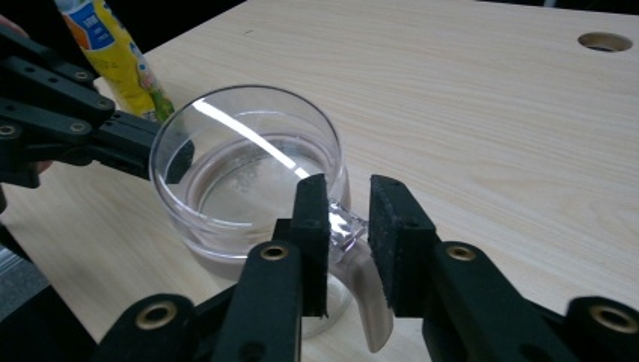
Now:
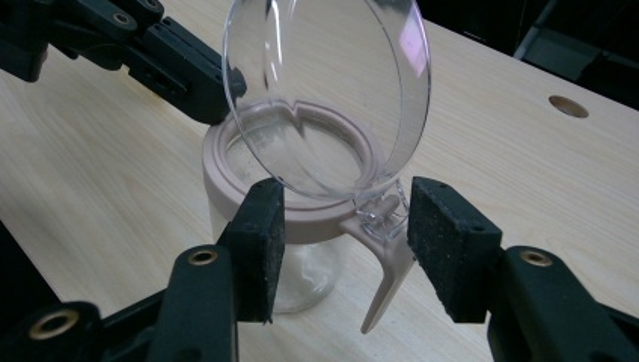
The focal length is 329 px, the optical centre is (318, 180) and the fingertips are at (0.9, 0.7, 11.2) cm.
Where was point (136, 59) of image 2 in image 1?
[98, 153]
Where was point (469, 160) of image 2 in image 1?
[486, 135]
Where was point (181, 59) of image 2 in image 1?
[132, 143]
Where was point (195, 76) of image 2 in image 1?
[146, 153]
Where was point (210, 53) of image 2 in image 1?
[159, 129]
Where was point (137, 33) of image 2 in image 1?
[94, 133]
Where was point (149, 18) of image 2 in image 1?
[102, 117]
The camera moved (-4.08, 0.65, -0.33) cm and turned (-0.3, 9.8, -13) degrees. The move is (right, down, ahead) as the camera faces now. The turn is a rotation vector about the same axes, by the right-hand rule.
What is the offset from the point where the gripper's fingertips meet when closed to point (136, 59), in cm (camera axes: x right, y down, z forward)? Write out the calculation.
Same point in image 1: (98, 153)
Lens distortion: small
With the camera's turn undone = (98, 153) rotated by (0.3, -9.8, 13) degrees = (20, 84)
Shift in x = 20 − 136 = -116 px
Pixels from centre = 20 − 318 = -298 px
Depth = (focal length × move right − pixels from centre × move ahead) ÷ shift = (329 × (-4.08) − (-298) × (-0.33)) ÷ (-116) = (-1342.32 − 98.34) ÷ (-116) = -1440.66 ÷ (-116) = 12.4 cm
Right of the camera = (x − centre x) × depth ÷ focal length = (136 − 318) × 12.4 ÷ 329 = -6.9 cm
Down from the camera = (y − centre y) × depth ÷ focal length = (59 − 180) × 12.4 ÷ 329 = -4.6 cm
From the fingertips = (right, down, depth) − fingertips = (-6.9, -4.6, 12.4) − (0.9, 0.7, 11.2) = (-7.8, -5.3, 1.2) cm
Between the fingers? no
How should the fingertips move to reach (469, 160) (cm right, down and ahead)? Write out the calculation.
Same point in image 1: (486, 135)
Lens distortion: small
With the camera's turn undone = (486, 135) rotated by (0.3, -9.8, 13) degrees = (426, 167)
Shift in x = 426 − 469 = -43 px
Pixels from centre = 426 − 318 = 108 px
Depth = (focal length × move right − pixels from centre × move ahead) ÷ shift = (329 × (-4.08) − 108 × (-0.33)) ÷ (-43) = (-1342.32 − (-35.64)) ÷ (-43) = -1306.68 ÷ (-43) = 30.4 cm
Right of the camera = (x − centre x) × depth ÷ focal length = (469 − 318) × 30.4 ÷ 329 = 14.0 cm
Down from the camera = (y − centre y) × depth ÷ focal length = (160 − 180) × 30.4 ÷ 329 = -1.8 cm
From the fingertips = (right, down, depth) − fingertips = (14.0, -1.8, 30.4) − (0.9, 0.7, 11.2) = (13.1, -2.5, 19.2) cm
Between the fingers? no
